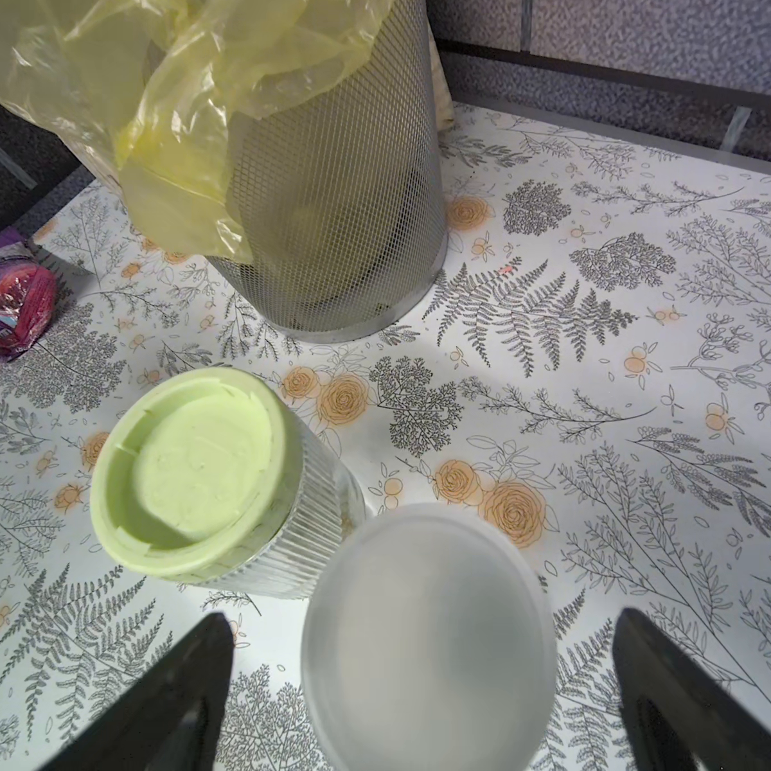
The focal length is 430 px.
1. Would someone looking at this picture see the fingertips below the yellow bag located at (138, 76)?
yes
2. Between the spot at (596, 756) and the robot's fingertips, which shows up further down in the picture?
the spot at (596, 756)
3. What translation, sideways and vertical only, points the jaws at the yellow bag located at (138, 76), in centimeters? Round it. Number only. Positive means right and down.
(-10, -11)
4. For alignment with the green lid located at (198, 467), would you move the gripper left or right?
left
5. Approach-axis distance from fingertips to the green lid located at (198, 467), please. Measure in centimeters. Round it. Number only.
8
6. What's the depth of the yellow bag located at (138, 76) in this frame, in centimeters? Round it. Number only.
15
